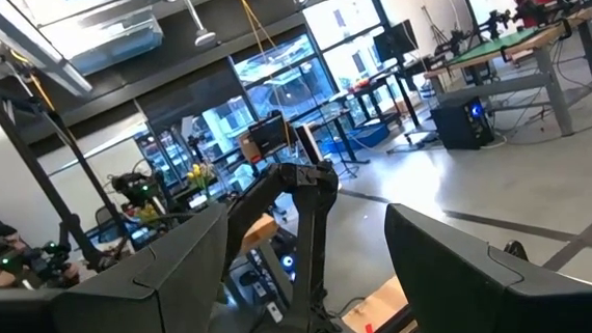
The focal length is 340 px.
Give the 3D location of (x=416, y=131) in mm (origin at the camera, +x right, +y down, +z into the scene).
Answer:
(1602, -471, 4547)

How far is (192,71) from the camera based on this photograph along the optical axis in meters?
4.356

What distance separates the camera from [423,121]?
4615mm

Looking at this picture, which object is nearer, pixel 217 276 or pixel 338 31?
pixel 217 276

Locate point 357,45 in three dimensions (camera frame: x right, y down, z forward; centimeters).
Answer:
(90.4, -178.8, 498.6)

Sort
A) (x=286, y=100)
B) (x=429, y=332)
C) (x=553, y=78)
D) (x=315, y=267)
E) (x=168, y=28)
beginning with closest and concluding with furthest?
(x=429, y=332) → (x=315, y=267) → (x=553, y=78) → (x=168, y=28) → (x=286, y=100)

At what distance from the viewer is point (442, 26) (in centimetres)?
427.4

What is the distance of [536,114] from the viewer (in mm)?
3378

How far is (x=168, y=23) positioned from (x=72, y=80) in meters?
1.587

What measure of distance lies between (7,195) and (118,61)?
74.31 inches

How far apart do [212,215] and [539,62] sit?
11.363 feet

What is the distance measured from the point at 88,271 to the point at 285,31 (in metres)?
4.069

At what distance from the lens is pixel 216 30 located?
4431 millimetres

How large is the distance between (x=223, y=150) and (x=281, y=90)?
1.170 meters

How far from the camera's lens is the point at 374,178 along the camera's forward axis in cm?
399.9

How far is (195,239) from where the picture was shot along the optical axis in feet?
0.254

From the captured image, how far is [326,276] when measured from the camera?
2557mm

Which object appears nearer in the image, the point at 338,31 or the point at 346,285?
the point at 346,285

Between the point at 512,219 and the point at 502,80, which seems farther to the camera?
the point at 502,80

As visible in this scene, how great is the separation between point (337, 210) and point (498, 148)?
5.382 ft

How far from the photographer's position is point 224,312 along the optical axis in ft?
8.148

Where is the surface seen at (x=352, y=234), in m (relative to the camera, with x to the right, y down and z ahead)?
(0.488, 0.593, 2.960)

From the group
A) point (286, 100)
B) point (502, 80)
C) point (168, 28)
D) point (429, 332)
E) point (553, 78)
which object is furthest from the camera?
point (286, 100)
